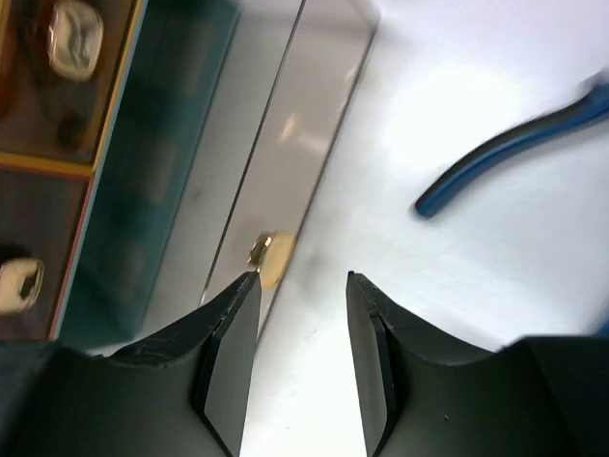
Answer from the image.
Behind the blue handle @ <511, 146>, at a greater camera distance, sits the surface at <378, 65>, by 51mm.
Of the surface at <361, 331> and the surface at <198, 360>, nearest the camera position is the surface at <198, 360>.
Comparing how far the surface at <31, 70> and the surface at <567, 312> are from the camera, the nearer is the surface at <567, 312>.
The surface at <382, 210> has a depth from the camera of 234mm.
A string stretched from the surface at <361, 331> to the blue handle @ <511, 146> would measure 140mm.
